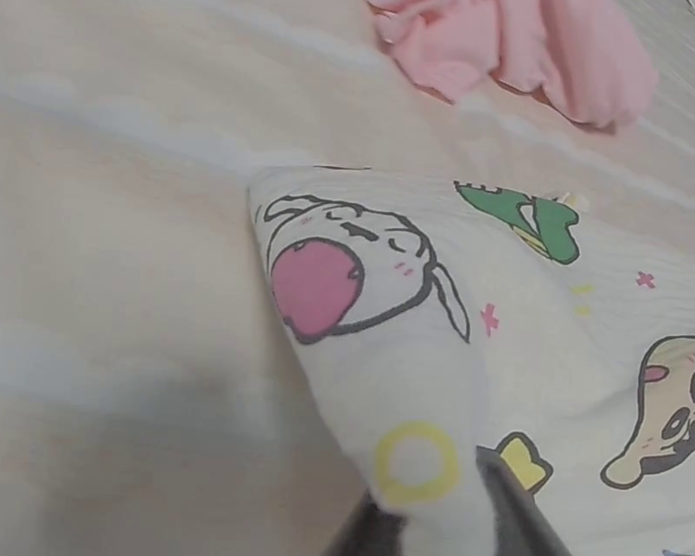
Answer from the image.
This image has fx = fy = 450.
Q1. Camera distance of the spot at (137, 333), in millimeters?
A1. 110 mm

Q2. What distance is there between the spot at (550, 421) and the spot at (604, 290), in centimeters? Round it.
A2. 4 cm

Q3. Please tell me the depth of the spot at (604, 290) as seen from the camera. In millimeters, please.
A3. 112 mm

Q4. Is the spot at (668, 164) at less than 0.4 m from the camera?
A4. yep

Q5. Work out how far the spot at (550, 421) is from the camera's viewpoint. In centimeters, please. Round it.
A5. 9 cm

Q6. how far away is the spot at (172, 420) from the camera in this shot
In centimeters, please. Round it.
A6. 10 cm

